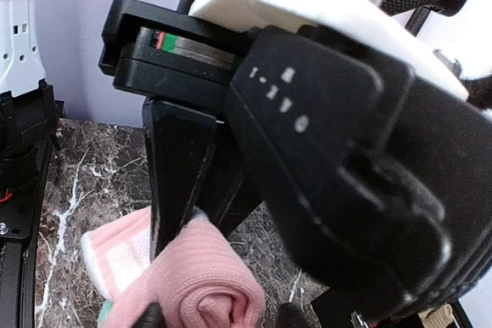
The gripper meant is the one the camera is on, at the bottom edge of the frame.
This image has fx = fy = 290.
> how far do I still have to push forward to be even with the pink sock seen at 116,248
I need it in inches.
1.5in.
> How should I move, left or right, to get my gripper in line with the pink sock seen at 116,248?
Left.
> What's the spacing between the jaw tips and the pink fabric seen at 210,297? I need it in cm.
2.2cm.
